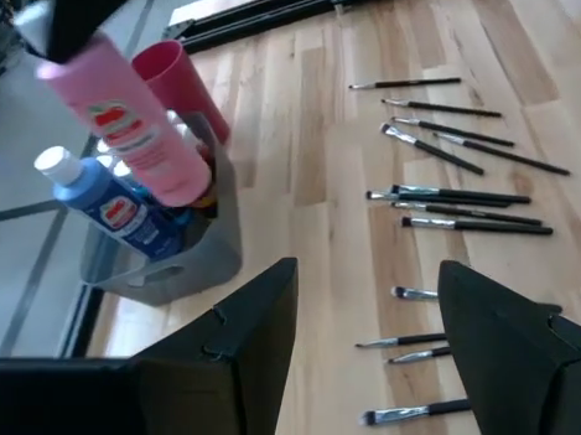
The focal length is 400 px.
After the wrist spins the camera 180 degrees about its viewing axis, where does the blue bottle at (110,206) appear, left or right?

right

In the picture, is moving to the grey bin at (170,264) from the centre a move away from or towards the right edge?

away from

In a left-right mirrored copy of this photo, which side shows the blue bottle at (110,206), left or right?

right

